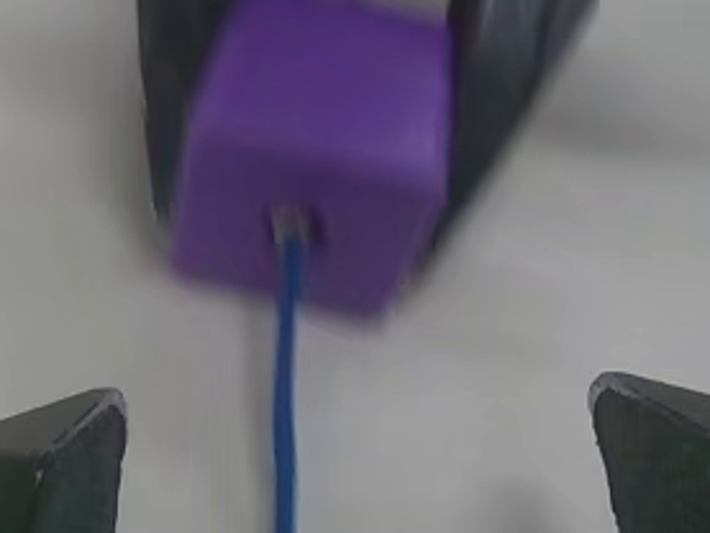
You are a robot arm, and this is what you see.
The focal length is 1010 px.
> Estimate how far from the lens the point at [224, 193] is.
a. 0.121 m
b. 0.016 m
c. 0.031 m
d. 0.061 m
a
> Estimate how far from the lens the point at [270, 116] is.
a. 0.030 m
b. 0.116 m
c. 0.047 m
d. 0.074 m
b
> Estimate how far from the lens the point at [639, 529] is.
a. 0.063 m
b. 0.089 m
b
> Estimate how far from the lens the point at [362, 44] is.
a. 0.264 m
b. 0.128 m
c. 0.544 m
b
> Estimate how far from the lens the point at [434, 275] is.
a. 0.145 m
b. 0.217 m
a
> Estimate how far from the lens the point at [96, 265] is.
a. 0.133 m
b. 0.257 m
a
